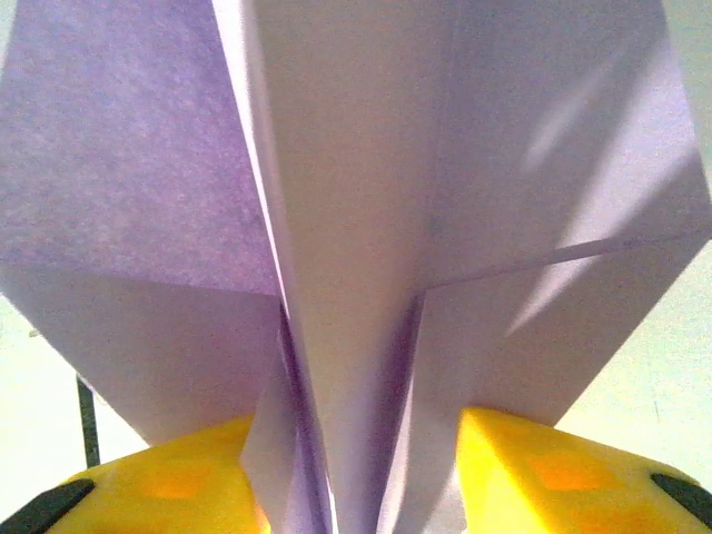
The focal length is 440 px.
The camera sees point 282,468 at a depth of 97 millimeters.
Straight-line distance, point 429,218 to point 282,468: 64 millimeters.
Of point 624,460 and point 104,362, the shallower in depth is point 624,460.
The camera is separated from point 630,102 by 88 millimeters.
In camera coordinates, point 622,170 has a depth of 90 millimeters.
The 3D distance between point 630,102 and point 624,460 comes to 68 millimeters.
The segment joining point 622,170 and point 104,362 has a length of 117 millimeters.
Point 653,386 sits 100 millimeters from the camera.
